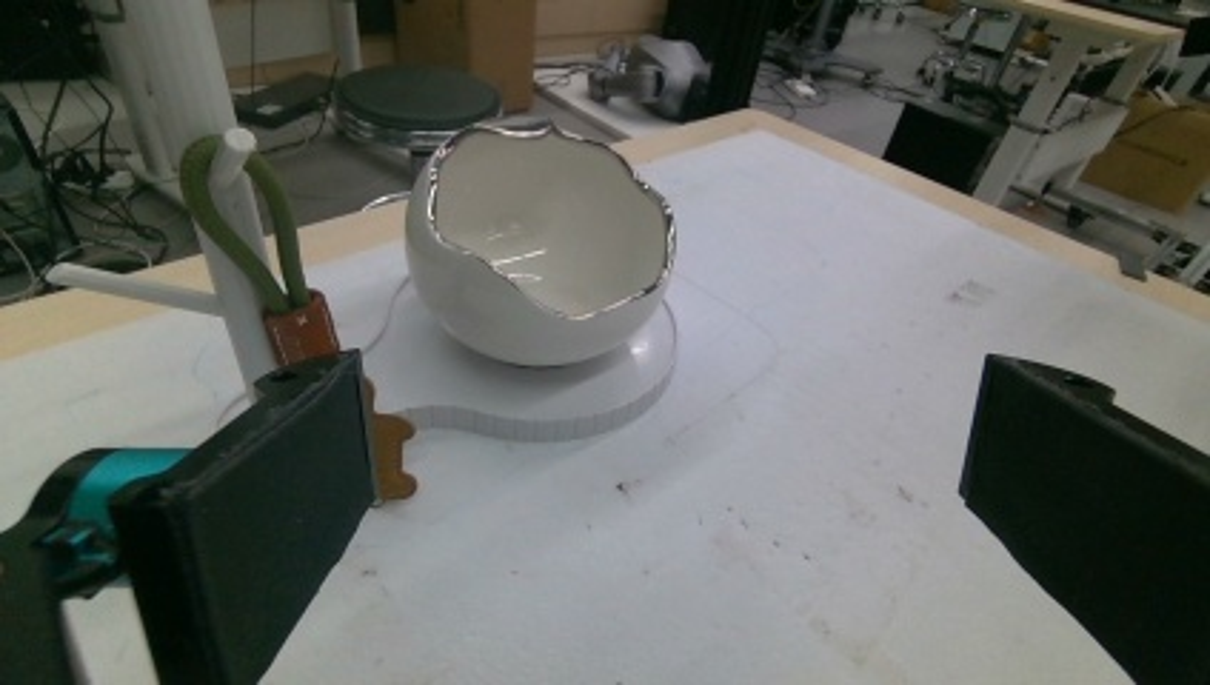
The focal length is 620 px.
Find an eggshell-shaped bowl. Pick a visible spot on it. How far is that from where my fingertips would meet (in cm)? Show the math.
Where the fingertips would meet: pixel (661, 377), depth ≈ 11.2 cm
Eggshell-shaped bowl: pixel (540, 235), depth ≈ 35.0 cm
Forward = object depth - fingertip depth = 35.0 - 11.2 = 23.8 cm
Right of the fingertips ≈ -4.5 cm
Down from the fingertips ≈ -6.6 cm
Distance = sqrt(forward^2 + right^2 + down^2) = sqrt(23.8^2 + (-4.5)^2 + (-6.6)^2) = 25.1 cm
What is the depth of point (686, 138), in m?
0.690
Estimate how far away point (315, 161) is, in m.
1.931
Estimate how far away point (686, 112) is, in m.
2.388
